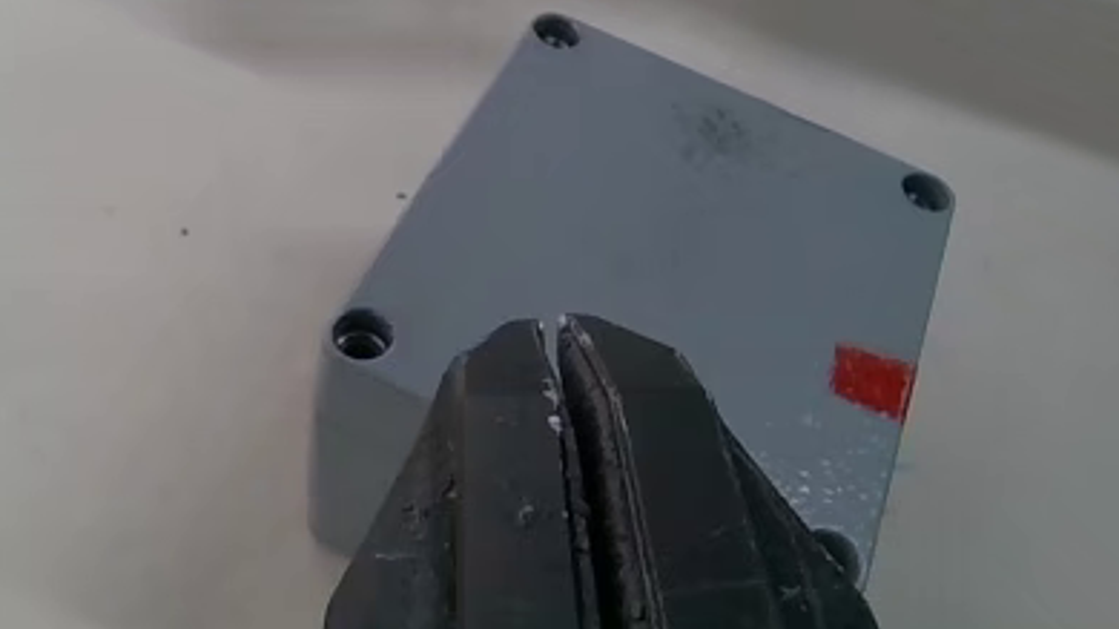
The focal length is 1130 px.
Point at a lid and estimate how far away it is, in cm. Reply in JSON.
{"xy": [675, 225], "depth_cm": 15.8}
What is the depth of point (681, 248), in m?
0.155
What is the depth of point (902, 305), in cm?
16.1
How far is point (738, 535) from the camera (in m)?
0.066
